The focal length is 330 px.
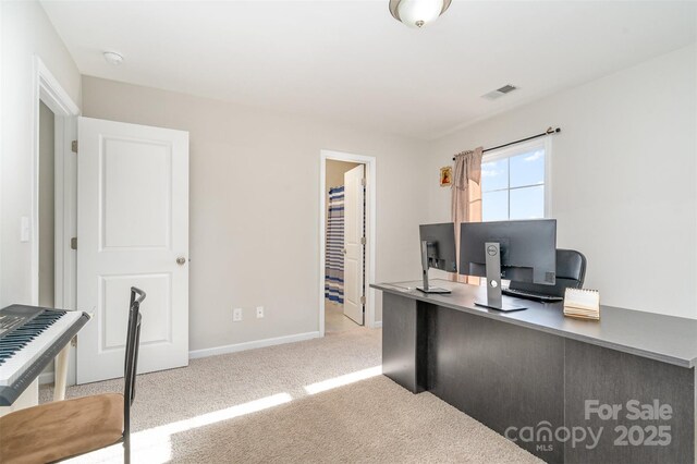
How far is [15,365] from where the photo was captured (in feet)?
3.10

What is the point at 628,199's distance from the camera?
8.68 ft

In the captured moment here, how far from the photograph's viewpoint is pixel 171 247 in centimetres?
293

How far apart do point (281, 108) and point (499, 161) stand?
8.12 ft

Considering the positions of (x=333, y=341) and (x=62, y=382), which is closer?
(x=62, y=382)

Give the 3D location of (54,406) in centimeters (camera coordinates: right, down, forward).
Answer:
(-116, 69, 132)

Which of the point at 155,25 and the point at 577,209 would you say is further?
the point at 577,209

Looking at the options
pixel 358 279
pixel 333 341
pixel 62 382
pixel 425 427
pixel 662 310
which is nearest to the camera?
pixel 62 382

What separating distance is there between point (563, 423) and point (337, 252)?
434 centimetres

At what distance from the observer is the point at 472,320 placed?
2213 mm

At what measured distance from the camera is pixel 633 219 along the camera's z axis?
2.62 metres

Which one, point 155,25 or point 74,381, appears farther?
point 74,381

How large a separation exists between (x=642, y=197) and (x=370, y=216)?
8.53 feet

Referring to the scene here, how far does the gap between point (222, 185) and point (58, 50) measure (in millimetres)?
1483

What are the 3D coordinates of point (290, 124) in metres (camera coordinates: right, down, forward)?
(-0.64, -1.17, 3.65)

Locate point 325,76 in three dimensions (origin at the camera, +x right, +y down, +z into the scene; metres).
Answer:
(-0.20, -1.30, 2.81)

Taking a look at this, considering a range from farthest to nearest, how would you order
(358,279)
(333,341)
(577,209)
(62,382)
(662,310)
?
(358,279), (333,341), (577,209), (662,310), (62,382)

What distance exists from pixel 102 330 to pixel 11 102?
5.94 feet

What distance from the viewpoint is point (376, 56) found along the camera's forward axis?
2.49 m

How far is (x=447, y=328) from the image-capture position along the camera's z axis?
241 cm

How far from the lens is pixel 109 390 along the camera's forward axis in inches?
98.7

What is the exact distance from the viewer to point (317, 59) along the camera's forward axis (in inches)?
99.7

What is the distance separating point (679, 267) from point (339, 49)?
2.87 m
